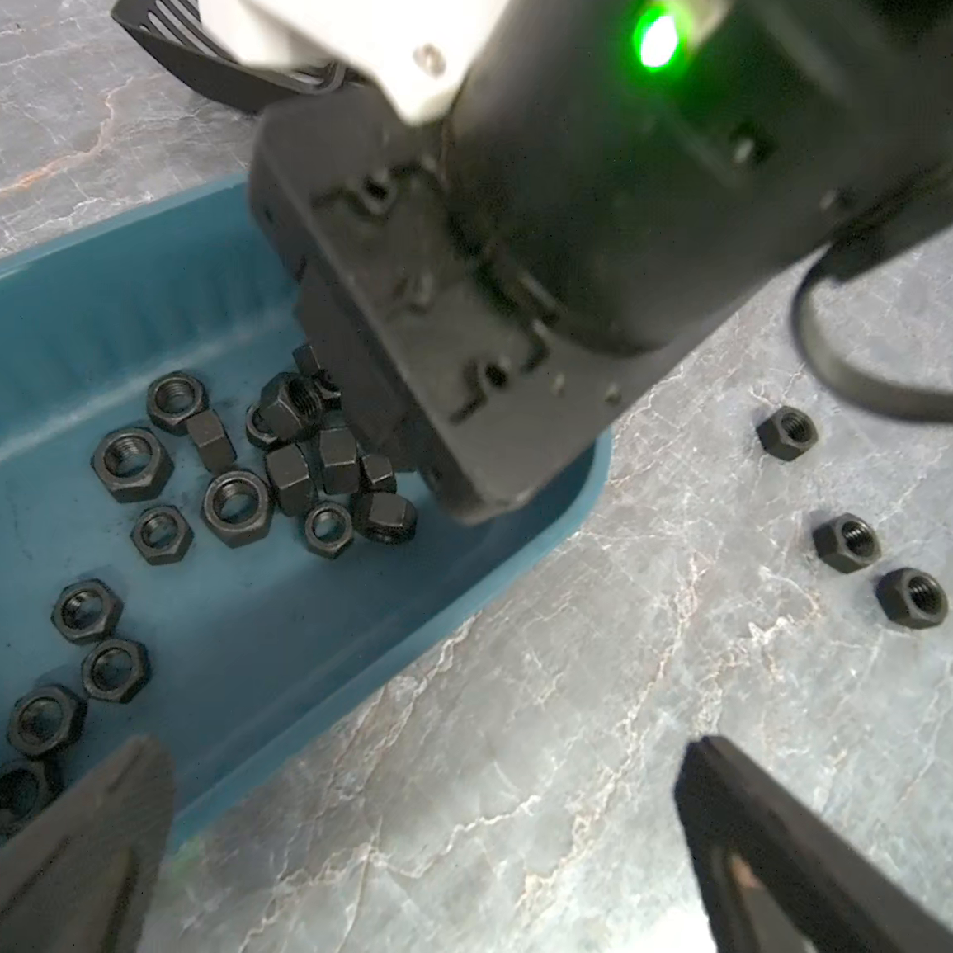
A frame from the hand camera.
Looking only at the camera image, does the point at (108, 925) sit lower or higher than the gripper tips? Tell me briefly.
In the camera image, the point at (108, 925) appears lower than the gripper tips.
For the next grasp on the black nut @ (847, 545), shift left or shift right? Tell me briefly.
Confirmed: right.
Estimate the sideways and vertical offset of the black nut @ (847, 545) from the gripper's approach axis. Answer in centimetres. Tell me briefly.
Go 19.0 centimetres right and 5.8 centimetres down.
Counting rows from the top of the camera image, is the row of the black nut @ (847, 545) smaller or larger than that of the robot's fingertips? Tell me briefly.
The row number is smaller for the black nut @ (847, 545).
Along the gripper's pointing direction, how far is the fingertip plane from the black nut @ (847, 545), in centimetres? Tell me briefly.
13.9 centimetres more.
